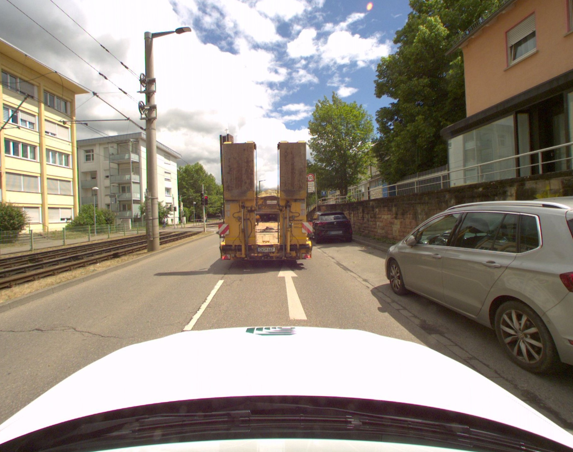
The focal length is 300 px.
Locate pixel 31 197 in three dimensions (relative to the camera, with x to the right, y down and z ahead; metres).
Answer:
(-21.43, -2.39, 23.84)

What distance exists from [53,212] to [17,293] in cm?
2590

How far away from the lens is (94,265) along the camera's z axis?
399 inches

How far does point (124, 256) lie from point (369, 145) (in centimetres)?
1903

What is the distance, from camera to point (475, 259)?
11.8 feet

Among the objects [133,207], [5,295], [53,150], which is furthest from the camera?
[133,207]

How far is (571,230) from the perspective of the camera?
8.74 feet

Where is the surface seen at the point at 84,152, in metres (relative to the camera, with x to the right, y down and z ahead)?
(-32.51, -11.62, 45.71)

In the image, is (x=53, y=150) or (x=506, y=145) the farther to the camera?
(x=53, y=150)

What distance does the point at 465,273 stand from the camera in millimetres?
3744

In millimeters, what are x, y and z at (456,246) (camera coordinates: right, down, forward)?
(2133, 245, 4018)

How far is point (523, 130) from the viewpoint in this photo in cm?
1001

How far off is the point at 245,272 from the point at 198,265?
198cm

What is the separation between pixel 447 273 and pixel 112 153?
163 ft

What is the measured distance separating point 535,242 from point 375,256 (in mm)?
7316

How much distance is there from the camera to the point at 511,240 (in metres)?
3.23

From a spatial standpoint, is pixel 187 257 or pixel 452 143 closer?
pixel 187 257

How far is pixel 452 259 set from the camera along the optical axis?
3.98 meters

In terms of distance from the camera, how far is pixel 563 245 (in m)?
2.78

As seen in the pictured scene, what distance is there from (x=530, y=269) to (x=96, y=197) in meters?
54.8

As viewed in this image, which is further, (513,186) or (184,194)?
(184,194)

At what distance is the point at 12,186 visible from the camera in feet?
73.1

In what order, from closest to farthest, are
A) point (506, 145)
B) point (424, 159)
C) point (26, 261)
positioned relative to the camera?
point (506, 145)
point (26, 261)
point (424, 159)
